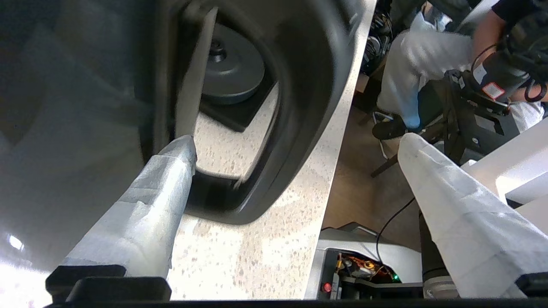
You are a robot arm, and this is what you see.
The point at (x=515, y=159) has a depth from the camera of 0.382 m.
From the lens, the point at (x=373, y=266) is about 1.027 m away.
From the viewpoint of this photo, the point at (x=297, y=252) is 0.272 m away.
